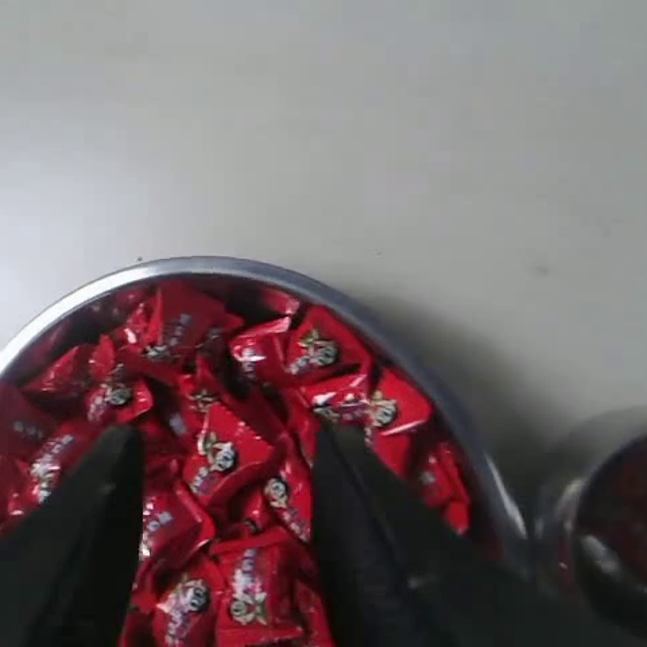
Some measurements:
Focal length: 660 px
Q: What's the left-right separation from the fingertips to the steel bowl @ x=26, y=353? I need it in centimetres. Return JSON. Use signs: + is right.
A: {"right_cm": -8.6}
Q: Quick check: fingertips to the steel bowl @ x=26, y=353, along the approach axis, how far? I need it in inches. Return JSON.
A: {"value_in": 6.2}
